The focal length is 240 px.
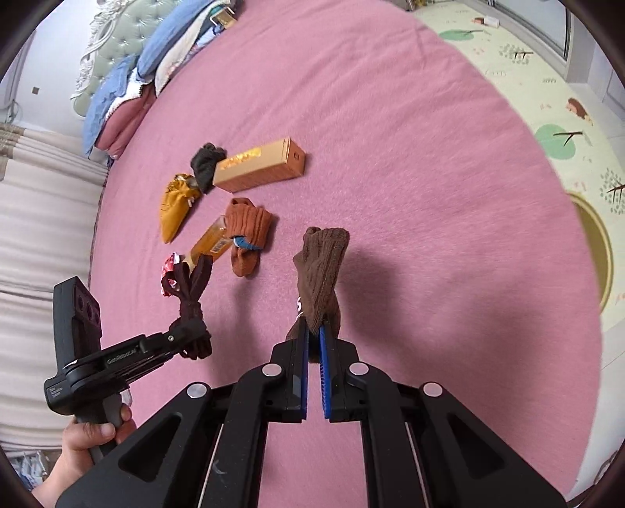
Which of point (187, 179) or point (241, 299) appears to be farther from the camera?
point (187, 179)

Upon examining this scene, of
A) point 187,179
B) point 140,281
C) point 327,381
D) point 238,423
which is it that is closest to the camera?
point 238,423

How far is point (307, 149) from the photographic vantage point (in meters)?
0.27

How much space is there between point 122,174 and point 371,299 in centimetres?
136.3

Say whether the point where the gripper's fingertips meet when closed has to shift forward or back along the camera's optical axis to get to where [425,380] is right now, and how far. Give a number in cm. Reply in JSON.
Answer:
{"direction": "forward", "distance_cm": 4.5}

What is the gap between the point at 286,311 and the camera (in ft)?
0.82

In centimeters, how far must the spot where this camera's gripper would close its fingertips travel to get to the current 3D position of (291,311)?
12.2

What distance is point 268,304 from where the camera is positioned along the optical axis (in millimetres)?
267

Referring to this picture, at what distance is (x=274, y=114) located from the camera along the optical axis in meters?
0.32

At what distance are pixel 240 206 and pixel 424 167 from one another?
19.9 centimetres

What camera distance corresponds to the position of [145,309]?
0.45 m

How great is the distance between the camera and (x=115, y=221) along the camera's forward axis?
2.538 ft

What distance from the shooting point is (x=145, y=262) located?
1.570 feet

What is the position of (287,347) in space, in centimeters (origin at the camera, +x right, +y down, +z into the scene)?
(-1.0, 3.6, 9.8)

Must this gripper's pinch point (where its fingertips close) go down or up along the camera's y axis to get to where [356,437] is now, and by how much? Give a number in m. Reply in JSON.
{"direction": "down", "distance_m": 0.133}

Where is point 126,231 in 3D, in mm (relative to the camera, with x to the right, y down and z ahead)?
(-622, -105, 626)

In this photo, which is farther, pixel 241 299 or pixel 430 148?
pixel 241 299

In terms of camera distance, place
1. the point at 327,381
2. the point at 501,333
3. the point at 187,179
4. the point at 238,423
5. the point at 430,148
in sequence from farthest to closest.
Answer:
1. the point at 187,179
2. the point at 430,148
3. the point at 501,333
4. the point at 327,381
5. the point at 238,423

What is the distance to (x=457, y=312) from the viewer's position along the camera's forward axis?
0.17 m

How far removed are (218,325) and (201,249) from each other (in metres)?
0.11

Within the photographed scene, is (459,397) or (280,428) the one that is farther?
(280,428)

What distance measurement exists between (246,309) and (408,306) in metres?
0.19

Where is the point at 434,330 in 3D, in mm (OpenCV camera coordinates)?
(104, 57, 178)

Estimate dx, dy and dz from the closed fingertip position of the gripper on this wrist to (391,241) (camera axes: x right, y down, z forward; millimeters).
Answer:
(71, -56, 79)

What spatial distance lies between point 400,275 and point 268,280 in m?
0.14

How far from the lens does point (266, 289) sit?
0.27 m

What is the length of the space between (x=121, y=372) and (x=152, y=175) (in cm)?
63.6
